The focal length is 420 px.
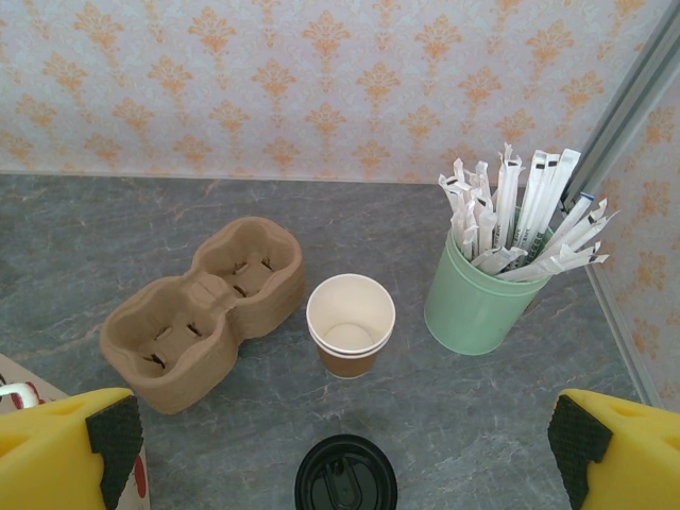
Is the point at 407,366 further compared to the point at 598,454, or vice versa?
the point at 407,366

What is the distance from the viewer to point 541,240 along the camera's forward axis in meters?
0.421

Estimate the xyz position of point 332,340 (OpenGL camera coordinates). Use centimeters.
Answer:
(-1.4, -10.3, -48.2)

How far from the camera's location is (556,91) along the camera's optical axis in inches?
22.88

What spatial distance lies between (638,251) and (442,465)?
1.324 feet

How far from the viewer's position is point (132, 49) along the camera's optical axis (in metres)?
0.537

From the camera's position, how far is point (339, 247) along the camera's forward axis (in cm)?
59.6

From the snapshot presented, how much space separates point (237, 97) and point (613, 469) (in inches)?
24.12

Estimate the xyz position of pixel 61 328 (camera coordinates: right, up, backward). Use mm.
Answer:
(-347, -95, -505)

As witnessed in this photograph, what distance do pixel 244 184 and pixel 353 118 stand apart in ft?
0.664

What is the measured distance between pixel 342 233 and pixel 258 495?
0.347 meters

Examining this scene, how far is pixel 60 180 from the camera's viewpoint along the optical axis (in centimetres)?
66.3

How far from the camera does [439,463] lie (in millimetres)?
426

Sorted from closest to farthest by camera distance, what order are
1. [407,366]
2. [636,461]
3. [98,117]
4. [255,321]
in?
[636,461], [255,321], [407,366], [98,117]

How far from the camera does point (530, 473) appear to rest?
42.3 cm

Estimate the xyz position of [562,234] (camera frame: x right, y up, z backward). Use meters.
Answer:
(0.208, 0.016, -0.394)

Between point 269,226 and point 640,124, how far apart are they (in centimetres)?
52.7

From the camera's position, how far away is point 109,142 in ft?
2.134

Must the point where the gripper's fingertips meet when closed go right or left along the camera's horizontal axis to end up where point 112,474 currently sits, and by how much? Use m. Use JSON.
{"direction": "left", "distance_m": 0.047}

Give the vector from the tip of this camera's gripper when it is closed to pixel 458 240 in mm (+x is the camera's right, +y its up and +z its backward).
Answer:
(107, 45, -297)

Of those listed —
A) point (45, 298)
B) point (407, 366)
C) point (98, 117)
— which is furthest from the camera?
point (98, 117)

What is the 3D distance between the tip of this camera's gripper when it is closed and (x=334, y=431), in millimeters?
383

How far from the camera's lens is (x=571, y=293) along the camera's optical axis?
1.834 feet

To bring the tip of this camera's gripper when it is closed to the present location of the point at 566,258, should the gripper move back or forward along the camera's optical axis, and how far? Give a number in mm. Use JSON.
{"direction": "forward", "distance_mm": 240}

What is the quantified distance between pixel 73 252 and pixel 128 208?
0.098m

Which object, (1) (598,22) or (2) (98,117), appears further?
(2) (98,117)
